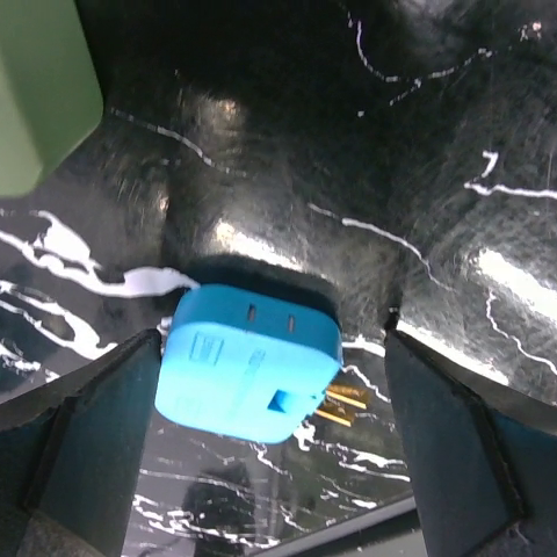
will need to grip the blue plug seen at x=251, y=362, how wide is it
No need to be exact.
approximately 53 millimetres
